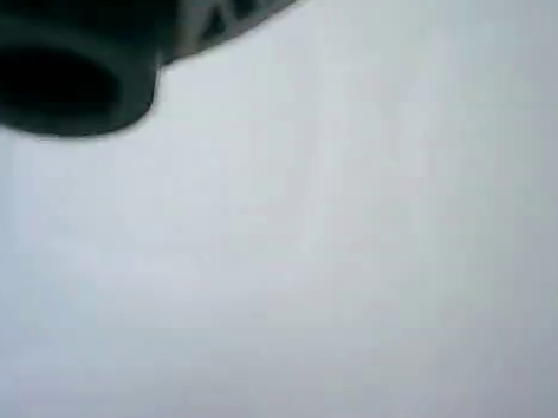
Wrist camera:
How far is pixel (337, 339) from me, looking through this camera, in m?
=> 0.227 metres
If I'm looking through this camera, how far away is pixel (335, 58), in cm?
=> 20.8 centimetres
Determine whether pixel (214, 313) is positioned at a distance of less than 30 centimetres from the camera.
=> Yes
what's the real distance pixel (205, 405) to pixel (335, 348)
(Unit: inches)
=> 2.4 inches
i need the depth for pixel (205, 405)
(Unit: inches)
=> 9.3 inches
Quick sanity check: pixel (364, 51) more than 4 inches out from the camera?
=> Yes
